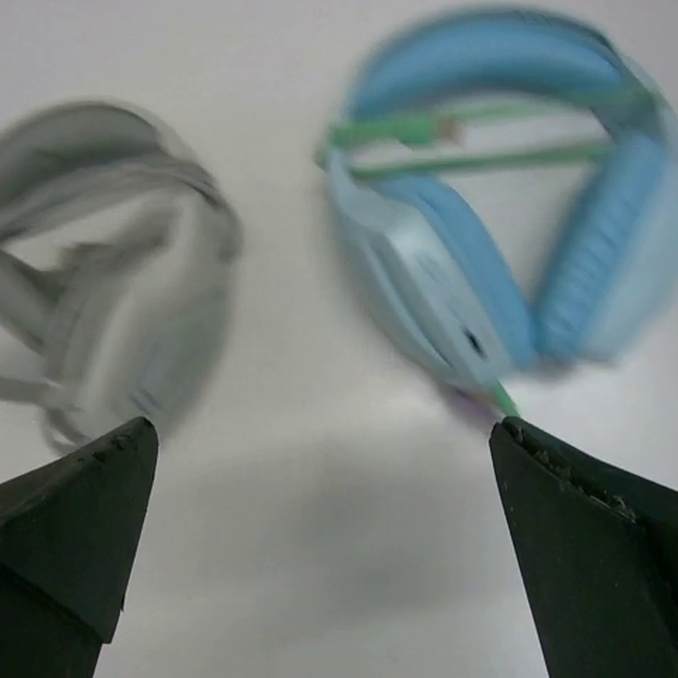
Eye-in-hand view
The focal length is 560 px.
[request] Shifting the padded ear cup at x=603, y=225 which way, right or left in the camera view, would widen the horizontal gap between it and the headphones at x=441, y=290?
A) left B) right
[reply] B) right
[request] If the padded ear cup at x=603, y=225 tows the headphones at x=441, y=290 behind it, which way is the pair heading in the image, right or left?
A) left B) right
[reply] B) right
